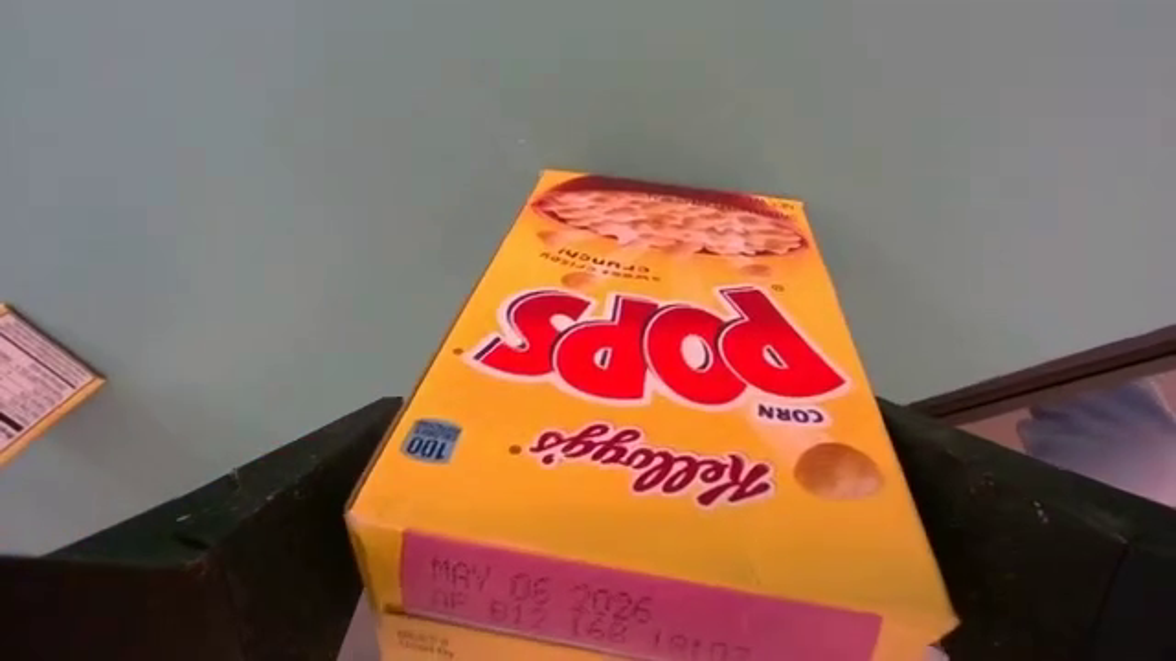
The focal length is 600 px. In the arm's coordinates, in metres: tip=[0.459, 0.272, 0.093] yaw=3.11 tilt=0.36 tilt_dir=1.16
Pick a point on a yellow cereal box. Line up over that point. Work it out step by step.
Yellow cereal box: at (631, 502)
Spot straight below the gripper: (661, 208)
Gap right in the picture ~ -0.001 m
Gap up in the picture ~ 0.022 m (measured parallel to the ground, though from here the point appears below the landing spot)
Picture right, in the arm's axes = (cos(yaw), sin(yaw)) = (cos(3.11), sin(3.11)) = (-1.000, 0.032)
Picture up, in the arm's axes = (-sin(yaw), cos(yaw)) = (-0.032, -1.000)
Move = gap right * picture right + gap up * picture up = -0.001 * (-1.000, 0.032) + 0.022 * (-0.032, -1.000) = (0.000, -0.022) m
Target = tip + move = (0.459, 0.272) + (0.000, -0.022) = (0.459, 0.250) m
Distance to move = sqrt(0.000**2 + (-0.022)**2) = 0.022 m
Lined up already (within 0.02 m)? 0.022 >= 0.02, so no
